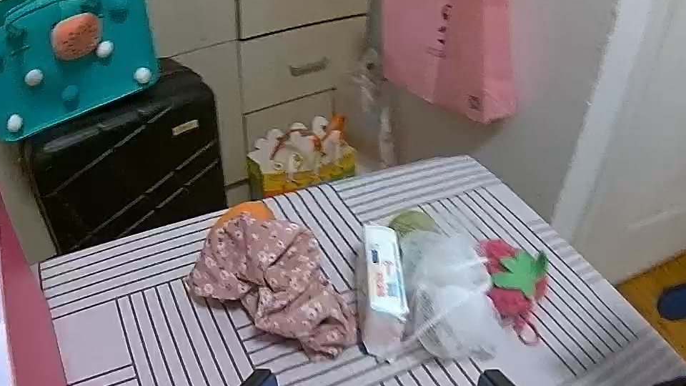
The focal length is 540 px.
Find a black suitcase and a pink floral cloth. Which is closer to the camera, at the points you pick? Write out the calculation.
Black suitcase: at (131, 157), depth ≈ 81.5 cm
Pink floral cloth: at (281, 280), depth ≈ 30.4 cm
Depths: 30.4 < 81.5
Closer: pink floral cloth
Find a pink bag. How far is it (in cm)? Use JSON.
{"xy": [447, 36], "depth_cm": 92.4}
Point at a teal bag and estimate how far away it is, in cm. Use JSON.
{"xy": [61, 49], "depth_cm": 63.7}
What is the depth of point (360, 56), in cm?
128.0
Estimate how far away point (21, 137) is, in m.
0.705
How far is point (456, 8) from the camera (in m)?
0.879
